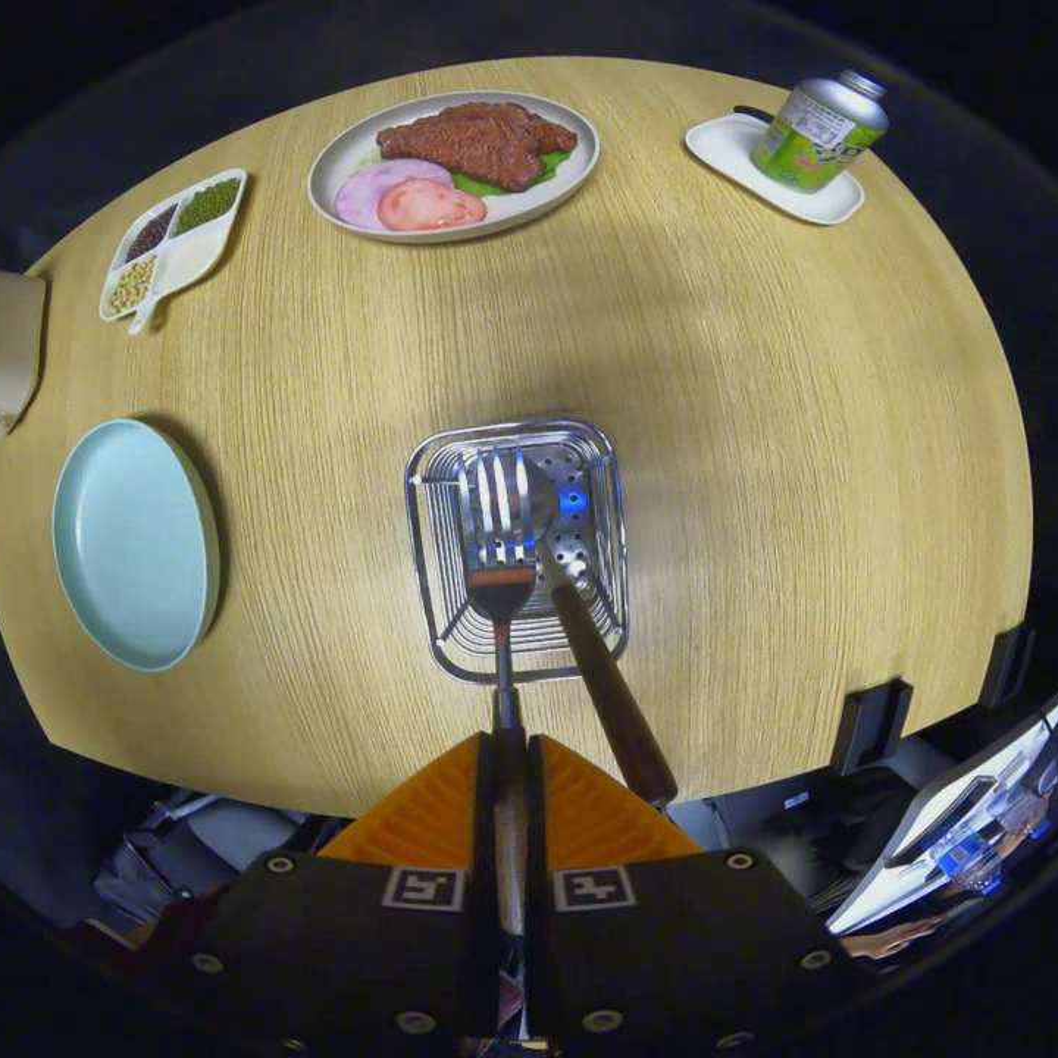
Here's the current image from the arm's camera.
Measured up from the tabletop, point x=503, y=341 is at 0.0 centimeters.
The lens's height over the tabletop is 26.9 centimeters.
